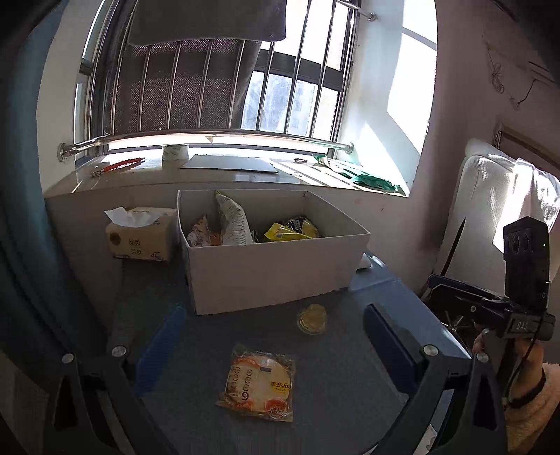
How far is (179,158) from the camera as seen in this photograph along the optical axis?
0.624 meters

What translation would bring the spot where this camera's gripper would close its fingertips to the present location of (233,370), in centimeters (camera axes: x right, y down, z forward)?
(-4.8, 11.2, 8.3)

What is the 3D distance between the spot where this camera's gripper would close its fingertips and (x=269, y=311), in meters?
0.205

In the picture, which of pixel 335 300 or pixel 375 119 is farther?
pixel 375 119

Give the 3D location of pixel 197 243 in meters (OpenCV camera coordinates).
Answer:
(-0.131, 0.001, 0.345)

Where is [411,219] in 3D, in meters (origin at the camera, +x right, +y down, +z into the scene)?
(0.569, -0.097, 0.774)

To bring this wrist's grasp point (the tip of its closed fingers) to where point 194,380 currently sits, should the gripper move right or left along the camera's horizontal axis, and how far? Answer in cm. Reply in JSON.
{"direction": "left", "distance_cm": 9.6}

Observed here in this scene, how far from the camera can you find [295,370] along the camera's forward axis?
238 millimetres

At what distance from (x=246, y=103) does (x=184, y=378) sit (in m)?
0.941

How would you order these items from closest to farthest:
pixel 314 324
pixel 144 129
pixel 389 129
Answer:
1. pixel 314 324
2. pixel 144 129
3. pixel 389 129

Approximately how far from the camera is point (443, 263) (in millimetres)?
730

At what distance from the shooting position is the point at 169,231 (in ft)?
1.197

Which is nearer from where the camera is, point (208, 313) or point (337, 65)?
point (208, 313)

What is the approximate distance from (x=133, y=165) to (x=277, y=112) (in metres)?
0.623

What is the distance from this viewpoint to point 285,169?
0.658m

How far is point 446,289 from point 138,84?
1.035 metres

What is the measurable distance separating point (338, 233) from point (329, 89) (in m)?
0.902

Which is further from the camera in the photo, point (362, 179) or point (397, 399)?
point (362, 179)

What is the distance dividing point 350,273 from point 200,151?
75.1 cm

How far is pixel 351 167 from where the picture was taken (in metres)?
0.775

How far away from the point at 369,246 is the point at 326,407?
660 mm

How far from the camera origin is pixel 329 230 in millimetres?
437

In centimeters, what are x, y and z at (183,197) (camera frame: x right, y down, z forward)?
(-17.6, -8.6, 38.0)

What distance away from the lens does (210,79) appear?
2.113 ft

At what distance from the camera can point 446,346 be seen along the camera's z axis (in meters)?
0.271

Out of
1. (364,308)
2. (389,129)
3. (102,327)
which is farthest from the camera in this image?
(389,129)

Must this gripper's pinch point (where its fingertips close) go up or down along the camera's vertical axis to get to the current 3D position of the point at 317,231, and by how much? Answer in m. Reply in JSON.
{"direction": "up", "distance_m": 0.059}
